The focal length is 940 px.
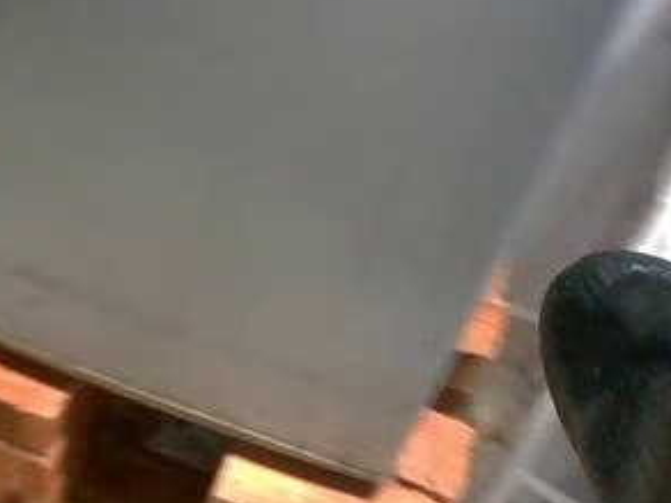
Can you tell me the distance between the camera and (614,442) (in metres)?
0.090

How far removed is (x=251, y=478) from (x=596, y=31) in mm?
458

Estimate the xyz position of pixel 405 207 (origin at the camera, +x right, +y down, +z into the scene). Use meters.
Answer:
(0.045, -0.028, 0.625)

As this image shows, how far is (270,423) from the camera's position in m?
0.778

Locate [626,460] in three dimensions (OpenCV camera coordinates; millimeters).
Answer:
(26, 19, 88)

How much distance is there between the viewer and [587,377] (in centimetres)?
9.7

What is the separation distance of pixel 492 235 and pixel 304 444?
26.7 cm

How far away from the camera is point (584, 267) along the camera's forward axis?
0.343 ft

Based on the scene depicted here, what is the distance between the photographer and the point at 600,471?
0.094 m

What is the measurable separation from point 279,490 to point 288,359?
13.1 cm

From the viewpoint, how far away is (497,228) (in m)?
0.621

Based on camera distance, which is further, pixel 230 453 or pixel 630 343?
pixel 230 453

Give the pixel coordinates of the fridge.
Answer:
(267, 51)

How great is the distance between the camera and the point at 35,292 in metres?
0.749

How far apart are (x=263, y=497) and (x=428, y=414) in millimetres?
195

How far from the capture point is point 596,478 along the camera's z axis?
94 millimetres
